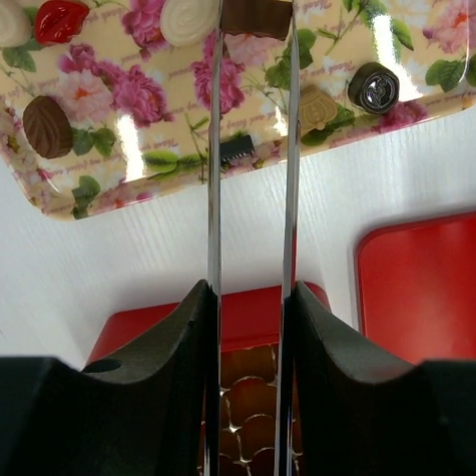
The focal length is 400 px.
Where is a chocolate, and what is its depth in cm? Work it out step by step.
Pixel: (48, 129)
Edge pixels: (37, 98), (57, 157)
Size in the image = sqrt((57 - 37)**2 + (157 - 98)**2) = 62 px
Physical size ~ 3.5 cm
Depth = focal length * physical size / size in the image = 400 * 3.5 / 62 = 22.6 cm
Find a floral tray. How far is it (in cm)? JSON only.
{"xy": [132, 94], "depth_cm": 23.3}
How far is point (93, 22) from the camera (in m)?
0.215
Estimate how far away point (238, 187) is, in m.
0.267
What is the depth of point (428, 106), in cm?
23.5
